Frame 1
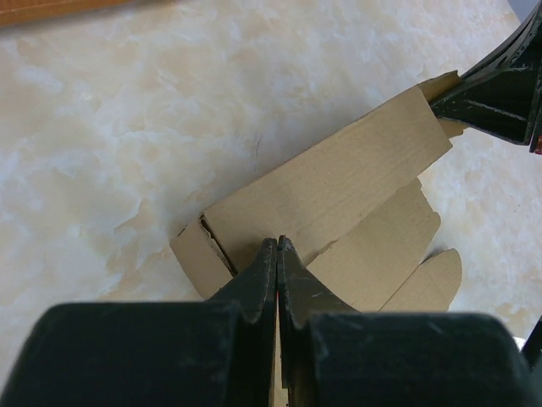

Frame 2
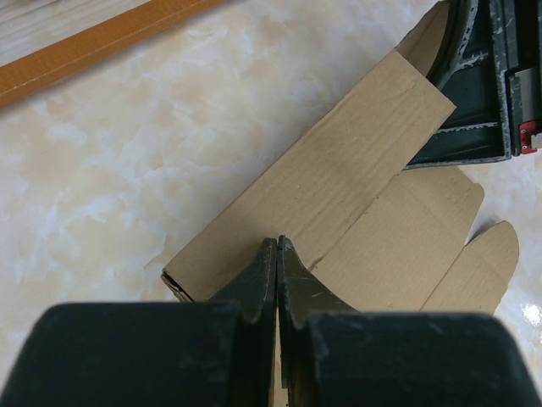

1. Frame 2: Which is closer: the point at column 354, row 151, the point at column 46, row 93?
The point at column 354, row 151.
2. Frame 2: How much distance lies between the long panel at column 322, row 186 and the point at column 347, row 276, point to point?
113 millimetres.
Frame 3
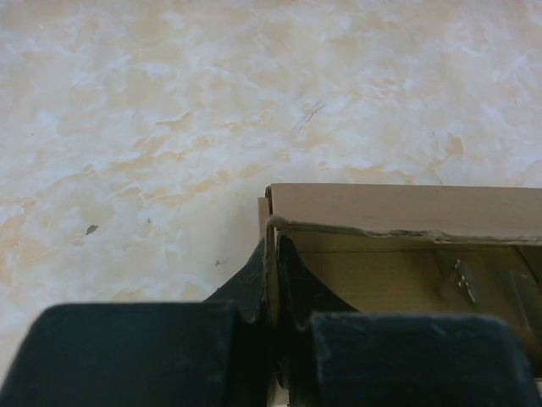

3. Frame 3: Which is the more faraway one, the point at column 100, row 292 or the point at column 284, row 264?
The point at column 100, row 292.
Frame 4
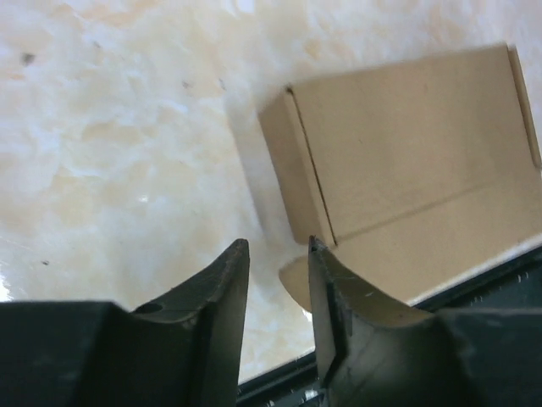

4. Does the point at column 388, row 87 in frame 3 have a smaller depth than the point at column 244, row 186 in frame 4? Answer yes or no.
No.
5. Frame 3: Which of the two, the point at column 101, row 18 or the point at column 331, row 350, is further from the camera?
The point at column 101, row 18.
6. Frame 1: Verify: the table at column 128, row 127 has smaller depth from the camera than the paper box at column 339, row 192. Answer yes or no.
No.
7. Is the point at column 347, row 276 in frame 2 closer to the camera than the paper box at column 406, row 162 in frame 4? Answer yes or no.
No.
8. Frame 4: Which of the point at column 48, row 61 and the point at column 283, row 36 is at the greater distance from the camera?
The point at column 283, row 36.
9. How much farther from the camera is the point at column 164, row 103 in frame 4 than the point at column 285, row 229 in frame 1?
53 millimetres.
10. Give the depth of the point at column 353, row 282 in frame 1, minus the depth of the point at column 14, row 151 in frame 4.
86 millimetres.
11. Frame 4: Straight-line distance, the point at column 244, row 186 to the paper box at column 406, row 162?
103 millimetres.
